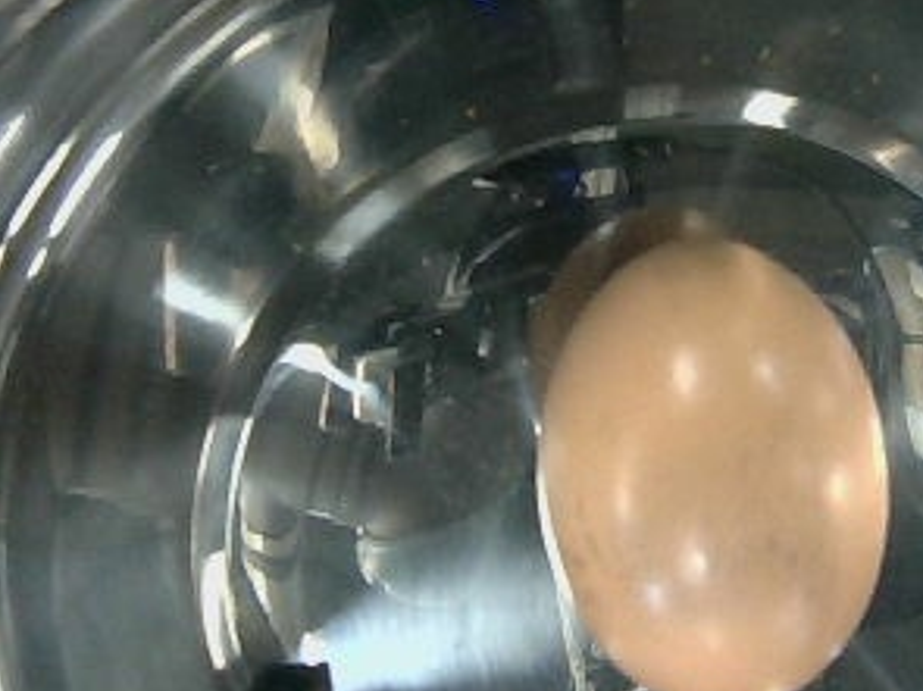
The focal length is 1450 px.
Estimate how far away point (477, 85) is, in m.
0.179
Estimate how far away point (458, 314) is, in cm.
18.9
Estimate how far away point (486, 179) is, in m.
0.186
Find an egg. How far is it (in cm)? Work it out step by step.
Pixel: (714, 479)
Endpoints: (539, 469), (887, 469)
Size in pixels = 887 - 539 = 348 px
Actual size ≈ 4.1 cm
Distance from the camera = focal length * actual size / size in pixels = 1450 * 4.1 / 348 = 17.1 cm
